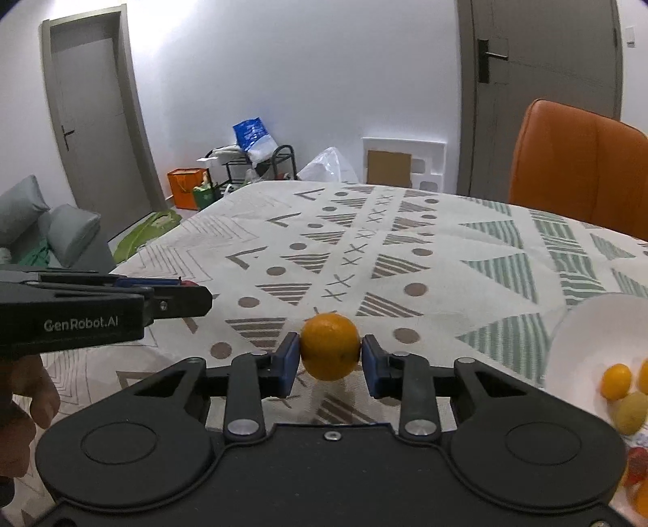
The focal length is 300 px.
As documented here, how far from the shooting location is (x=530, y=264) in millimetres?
247

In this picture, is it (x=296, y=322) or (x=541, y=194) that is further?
(x=541, y=194)

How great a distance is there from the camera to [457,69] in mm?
1157

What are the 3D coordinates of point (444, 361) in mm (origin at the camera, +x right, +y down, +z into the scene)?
(73, 62, 182)

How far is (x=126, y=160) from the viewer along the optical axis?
6.778 ft

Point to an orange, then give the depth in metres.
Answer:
(330, 345), 0.134 metres

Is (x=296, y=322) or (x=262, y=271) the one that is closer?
(x=296, y=322)

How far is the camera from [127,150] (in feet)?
6.71

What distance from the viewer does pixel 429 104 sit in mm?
1330

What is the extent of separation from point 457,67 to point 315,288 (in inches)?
58.31

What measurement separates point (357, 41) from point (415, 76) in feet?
1.21

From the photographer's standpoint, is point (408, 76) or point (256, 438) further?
point (408, 76)

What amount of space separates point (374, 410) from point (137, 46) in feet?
9.63

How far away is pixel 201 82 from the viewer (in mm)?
1752

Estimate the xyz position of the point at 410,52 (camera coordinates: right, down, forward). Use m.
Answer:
(0.388, -1.081, 1.205)

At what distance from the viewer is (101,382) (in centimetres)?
17.8

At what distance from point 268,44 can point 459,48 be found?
1.10 meters

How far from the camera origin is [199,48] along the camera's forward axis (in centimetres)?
158.6
